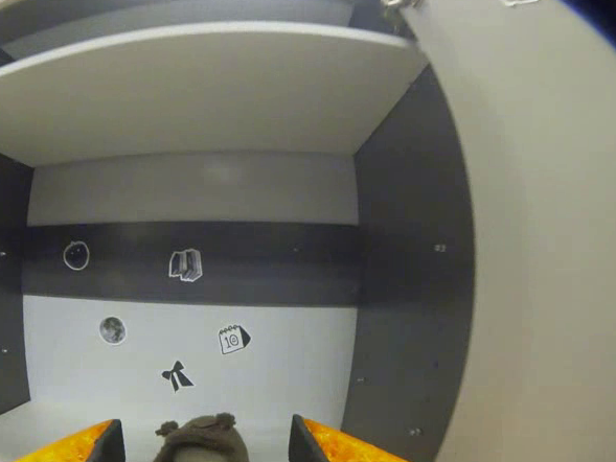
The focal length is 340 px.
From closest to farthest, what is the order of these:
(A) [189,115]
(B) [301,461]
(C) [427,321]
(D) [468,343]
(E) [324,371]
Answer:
(B) [301,461]
(D) [468,343]
(C) [427,321]
(A) [189,115]
(E) [324,371]

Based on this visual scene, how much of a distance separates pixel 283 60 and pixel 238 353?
0.39m

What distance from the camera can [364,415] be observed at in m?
0.34

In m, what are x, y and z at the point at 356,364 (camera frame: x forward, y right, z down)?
(0.415, 0.074, 0.196)

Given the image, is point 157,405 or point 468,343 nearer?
point 468,343

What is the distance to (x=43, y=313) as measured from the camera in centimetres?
36.5

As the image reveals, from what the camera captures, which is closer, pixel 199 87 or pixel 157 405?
pixel 199 87

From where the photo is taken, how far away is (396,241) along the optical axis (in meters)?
0.33

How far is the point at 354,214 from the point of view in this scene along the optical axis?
1.536ft

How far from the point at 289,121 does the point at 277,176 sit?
105mm

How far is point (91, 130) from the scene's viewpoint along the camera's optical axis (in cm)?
33.3

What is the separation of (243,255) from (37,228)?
0.33 metres

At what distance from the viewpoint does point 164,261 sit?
1.359 feet

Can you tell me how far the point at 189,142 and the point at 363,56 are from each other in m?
0.27

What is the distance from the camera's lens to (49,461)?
6.0 cm

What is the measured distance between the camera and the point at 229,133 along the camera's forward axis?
0.40 metres

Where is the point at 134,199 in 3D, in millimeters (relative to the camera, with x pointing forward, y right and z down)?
(424, -239, -58)

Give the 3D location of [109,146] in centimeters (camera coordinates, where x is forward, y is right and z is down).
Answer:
(39.3, -26.2, -14.6)

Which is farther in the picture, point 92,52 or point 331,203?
point 331,203

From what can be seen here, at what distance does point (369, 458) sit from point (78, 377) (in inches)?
18.41

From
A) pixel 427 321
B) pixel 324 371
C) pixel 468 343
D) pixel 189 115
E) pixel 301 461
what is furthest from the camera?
pixel 324 371

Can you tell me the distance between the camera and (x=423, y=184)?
0.27m

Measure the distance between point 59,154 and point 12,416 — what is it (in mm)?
463
